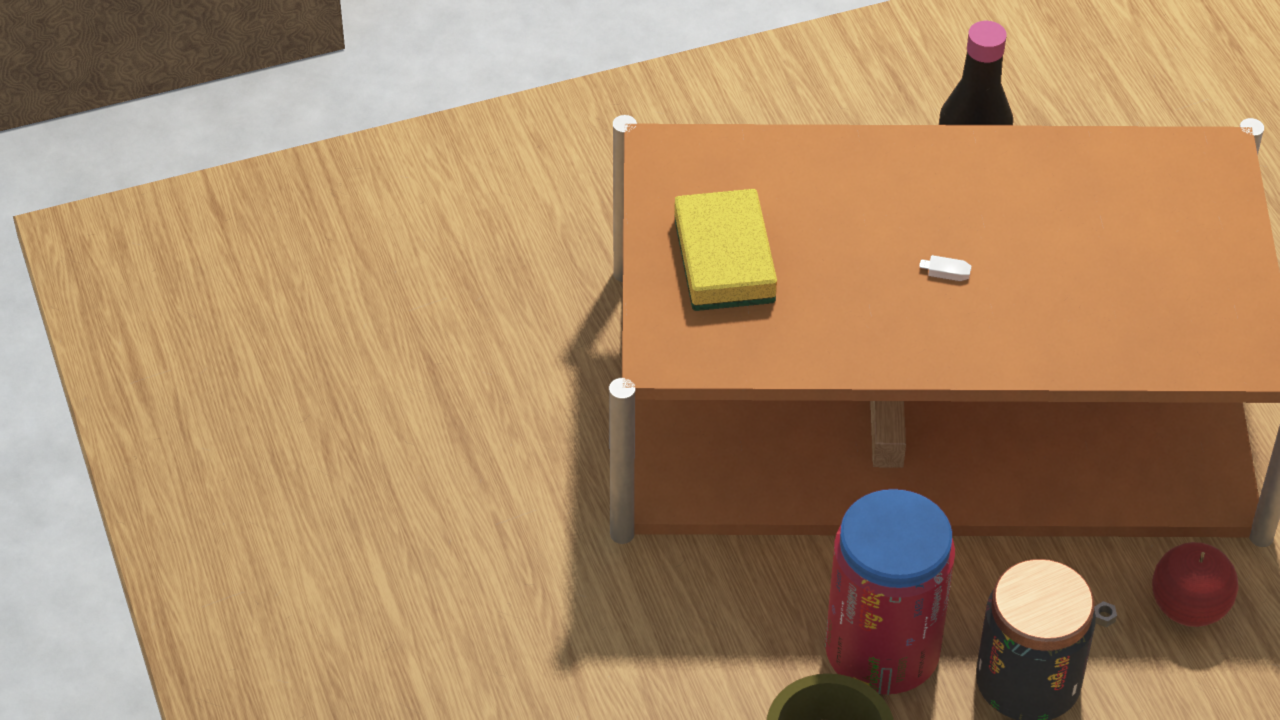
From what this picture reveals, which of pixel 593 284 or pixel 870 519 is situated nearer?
pixel 870 519

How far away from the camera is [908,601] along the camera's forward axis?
2.056 metres

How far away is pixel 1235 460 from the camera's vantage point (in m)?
2.281

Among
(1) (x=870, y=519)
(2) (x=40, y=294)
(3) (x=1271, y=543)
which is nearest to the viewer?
(1) (x=870, y=519)

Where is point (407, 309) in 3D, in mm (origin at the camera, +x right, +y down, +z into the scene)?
(-193, -42, 2398)

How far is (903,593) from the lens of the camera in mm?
2052

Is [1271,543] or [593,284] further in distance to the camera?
[593,284]

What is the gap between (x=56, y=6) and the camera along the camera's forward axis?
3.372 meters

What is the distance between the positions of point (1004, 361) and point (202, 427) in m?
0.649

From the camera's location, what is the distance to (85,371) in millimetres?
2353

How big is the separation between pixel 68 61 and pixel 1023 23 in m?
1.314

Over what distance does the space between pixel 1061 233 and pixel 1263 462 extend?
0.262 metres

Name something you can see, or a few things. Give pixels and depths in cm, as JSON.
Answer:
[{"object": "block", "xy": [888, 433], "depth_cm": 225.8}]

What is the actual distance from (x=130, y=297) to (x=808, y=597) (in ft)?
2.072

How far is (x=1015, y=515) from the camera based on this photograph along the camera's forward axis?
224.5 centimetres

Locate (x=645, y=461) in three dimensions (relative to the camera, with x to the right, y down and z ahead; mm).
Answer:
(4, 80, 2278)

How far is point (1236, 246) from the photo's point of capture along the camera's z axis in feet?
7.239

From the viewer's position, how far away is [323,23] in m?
3.536
